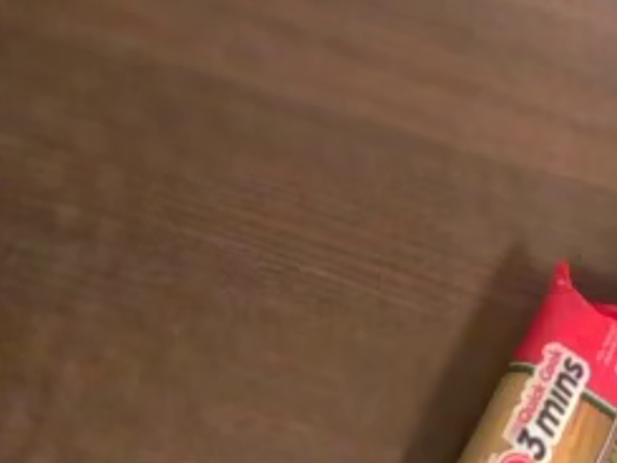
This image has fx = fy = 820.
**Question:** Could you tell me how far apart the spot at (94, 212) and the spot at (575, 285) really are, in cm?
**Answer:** 27.1 cm

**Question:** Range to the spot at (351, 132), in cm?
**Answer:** 47.8 cm

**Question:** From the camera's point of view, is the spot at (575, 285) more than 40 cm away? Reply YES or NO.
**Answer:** YES

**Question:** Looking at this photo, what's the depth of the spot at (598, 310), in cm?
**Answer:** 42.1 cm

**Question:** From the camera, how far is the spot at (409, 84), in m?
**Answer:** 0.498 m

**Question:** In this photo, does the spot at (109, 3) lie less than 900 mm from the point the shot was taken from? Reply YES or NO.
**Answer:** YES

